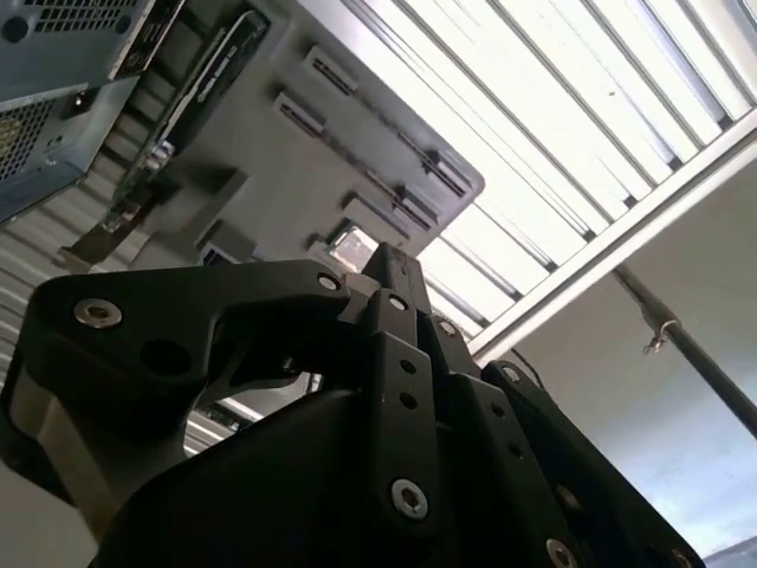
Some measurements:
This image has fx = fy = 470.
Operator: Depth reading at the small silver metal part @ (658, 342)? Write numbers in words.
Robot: fifty-four centimetres
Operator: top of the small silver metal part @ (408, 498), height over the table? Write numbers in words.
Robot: thirty-one centimetres
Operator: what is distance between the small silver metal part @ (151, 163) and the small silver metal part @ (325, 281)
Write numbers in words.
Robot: twenty-two centimetres
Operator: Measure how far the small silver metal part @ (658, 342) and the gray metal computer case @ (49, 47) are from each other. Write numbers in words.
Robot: sixty-one centimetres
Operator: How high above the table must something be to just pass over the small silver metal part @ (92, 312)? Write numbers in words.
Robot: twenty-nine centimetres
